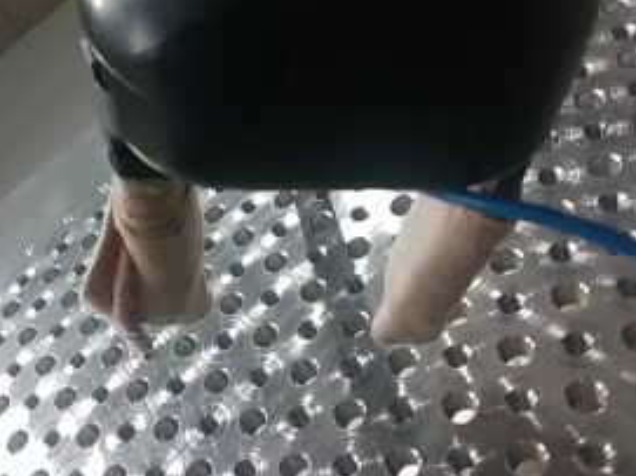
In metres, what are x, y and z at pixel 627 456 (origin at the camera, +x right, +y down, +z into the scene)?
(0.065, 0.046, 0.155)

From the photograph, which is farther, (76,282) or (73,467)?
(76,282)

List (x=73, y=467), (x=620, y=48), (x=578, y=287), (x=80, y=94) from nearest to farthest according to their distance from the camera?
(x=578, y=287), (x=73, y=467), (x=620, y=48), (x=80, y=94)

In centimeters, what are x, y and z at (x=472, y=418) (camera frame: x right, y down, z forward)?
(3.7, 4.3, 17.3)

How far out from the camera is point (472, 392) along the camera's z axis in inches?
6.97

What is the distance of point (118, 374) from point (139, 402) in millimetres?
16

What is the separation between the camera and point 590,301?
18.2 cm

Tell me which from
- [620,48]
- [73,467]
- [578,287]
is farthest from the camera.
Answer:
[620,48]

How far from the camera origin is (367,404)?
7.30 inches

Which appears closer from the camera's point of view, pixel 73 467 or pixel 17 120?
pixel 73 467

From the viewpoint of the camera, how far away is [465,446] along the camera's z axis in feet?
0.55

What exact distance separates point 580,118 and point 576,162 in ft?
0.06

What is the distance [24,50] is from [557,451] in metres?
2.31

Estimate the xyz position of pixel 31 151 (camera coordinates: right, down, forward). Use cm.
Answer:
(-71.5, -21.8, 174.1)

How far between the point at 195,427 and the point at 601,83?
160 millimetres

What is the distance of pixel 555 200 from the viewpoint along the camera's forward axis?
206mm

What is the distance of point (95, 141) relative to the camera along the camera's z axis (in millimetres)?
323

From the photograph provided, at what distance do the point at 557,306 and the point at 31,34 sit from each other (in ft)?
7.72

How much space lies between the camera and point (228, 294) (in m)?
0.23

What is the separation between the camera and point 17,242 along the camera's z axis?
295mm

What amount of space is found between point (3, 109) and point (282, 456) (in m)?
2.03

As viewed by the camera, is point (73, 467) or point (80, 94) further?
point (80, 94)

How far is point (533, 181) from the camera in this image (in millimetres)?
212
